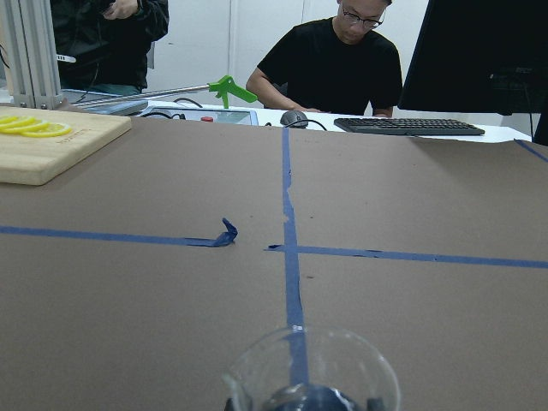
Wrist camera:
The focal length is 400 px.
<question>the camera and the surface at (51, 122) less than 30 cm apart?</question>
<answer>no</answer>
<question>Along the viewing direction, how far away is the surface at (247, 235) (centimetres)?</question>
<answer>32.4 cm</answer>
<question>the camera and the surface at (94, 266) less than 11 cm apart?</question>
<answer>no</answer>
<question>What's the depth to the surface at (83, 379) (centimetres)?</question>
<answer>18.6 cm</answer>
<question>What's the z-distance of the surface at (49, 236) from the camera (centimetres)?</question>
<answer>29.9 cm</answer>
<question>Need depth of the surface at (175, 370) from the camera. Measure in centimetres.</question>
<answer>19.5 cm</answer>
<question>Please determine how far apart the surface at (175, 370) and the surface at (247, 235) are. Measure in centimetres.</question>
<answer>14.3 cm</answer>
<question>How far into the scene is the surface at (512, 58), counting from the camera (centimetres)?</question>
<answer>73.1 cm</answer>
